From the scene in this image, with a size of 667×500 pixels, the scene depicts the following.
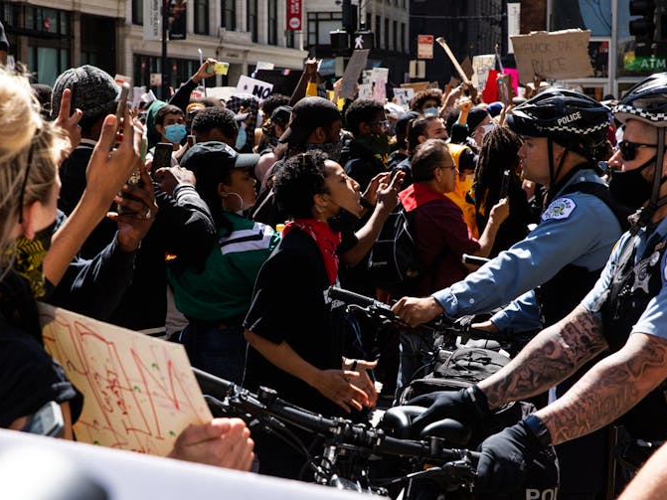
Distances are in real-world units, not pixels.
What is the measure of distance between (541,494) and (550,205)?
1.24 metres

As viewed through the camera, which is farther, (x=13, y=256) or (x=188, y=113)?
(x=188, y=113)

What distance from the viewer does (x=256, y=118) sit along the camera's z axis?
1328 cm

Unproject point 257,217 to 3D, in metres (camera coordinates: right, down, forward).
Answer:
(-0.49, -0.21, 6.61)

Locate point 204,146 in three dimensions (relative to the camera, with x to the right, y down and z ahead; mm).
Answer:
(-650, -521, 5108)

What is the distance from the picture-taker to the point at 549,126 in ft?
13.7

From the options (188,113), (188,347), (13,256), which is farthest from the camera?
(188,113)

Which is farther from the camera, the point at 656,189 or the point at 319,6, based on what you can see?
the point at 319,6

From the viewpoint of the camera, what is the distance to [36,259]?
1979mm

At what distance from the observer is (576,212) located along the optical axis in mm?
3879

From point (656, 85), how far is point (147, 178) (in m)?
1.66

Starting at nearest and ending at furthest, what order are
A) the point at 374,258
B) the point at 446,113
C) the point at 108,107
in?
the point at 108,107
the point at 374,258
the point at 446,113

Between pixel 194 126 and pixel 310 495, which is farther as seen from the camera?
pixel 194 126

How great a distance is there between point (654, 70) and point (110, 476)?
28.7 metres

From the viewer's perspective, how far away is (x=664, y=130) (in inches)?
128

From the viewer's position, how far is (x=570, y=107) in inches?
164

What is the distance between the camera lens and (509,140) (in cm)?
718

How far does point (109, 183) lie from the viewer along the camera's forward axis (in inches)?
106

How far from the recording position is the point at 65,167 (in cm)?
392

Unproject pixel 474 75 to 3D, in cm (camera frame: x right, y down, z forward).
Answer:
(284, -352, 2035)

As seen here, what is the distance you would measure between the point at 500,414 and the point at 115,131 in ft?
5.60

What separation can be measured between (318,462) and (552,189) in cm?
194

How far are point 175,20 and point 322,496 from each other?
1524 inches
